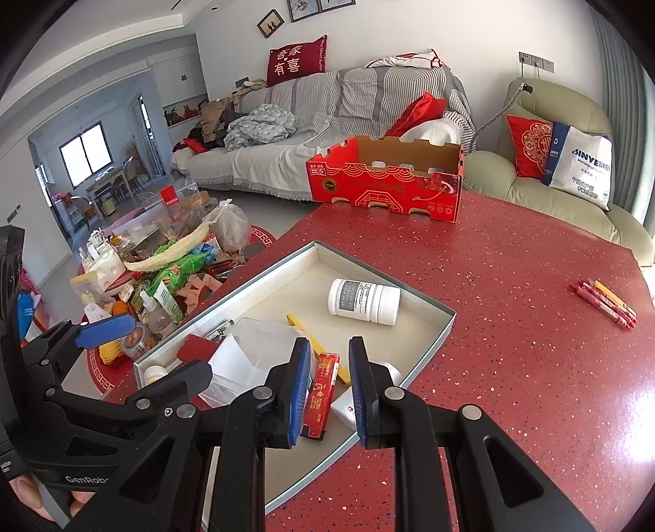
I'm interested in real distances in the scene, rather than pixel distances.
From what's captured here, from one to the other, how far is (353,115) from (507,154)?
102.8cm

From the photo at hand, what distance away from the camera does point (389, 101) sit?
1.292 m

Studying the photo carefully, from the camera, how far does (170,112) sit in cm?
299.3

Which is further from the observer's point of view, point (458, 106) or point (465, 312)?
point (458, 106)

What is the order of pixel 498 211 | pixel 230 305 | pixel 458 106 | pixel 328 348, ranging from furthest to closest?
pixel 458 106, pixel 498 211, pixel 230 305, pixel 328 348

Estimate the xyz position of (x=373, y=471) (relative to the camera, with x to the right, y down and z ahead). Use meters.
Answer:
(0.034, 0.152, 0.157)

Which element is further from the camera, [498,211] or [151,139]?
[151,139]

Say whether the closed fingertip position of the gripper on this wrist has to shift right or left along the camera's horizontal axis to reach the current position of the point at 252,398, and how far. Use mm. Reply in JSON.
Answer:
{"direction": "left", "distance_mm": 26}

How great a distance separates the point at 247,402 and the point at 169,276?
1.865 ft

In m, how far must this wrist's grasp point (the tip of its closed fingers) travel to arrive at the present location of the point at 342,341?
0.128

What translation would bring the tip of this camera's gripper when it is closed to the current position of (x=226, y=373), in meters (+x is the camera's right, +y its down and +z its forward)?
(-0.082, 0.036, 0.046)

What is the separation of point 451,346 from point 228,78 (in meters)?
3.421

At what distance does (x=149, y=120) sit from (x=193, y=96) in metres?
0.938

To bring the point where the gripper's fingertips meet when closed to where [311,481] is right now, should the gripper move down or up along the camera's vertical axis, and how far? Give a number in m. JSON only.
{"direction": "down", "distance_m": 0.118}

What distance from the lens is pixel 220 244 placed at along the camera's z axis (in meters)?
0.730

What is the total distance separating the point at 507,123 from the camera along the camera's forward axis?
907mm

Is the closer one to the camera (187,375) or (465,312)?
(187,375)

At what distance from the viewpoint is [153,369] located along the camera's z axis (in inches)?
8.19

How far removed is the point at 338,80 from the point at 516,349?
198.0 cm

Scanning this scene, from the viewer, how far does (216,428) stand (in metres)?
0.063

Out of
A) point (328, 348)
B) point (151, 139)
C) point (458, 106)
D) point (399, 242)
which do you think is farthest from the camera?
point (151, 139)

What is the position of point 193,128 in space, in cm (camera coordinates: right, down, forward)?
(-145.1, -161.1, 203.6)

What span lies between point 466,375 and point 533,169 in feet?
3.865

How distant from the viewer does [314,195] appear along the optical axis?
50.5 centimetres

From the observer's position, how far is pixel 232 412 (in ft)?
0.214

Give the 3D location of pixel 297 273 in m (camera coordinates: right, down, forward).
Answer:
(-0.043, -0.010, 0.337)

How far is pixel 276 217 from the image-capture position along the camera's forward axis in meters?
1.532
